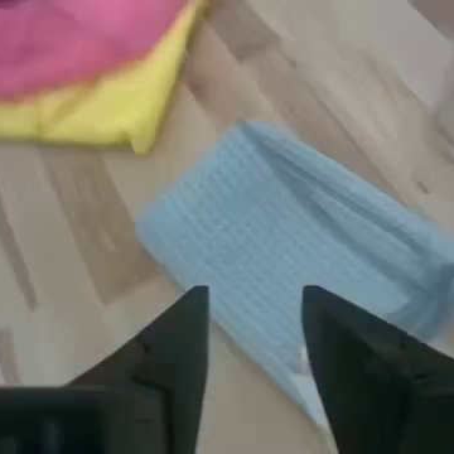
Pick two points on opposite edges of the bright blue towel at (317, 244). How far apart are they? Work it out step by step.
Physical span ~ 13.4 cm
Edges: (228, 334), (375, 188)
Span in pixels = sqrt((375 - 228)**2 + (334 - 188)**2) = 207 px
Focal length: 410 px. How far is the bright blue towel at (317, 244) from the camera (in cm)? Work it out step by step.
Depth = focal length * physical span / span in pixels = 410 * 13.4 / 207 = 26.5 cm
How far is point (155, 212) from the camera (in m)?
0.291
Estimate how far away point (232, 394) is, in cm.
25.4
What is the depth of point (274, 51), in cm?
31.8
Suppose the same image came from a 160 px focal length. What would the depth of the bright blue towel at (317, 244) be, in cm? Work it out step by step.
Depth = focal length * physical span / span in pixels = 160 * 13.4 / 207 = 10.4 cm
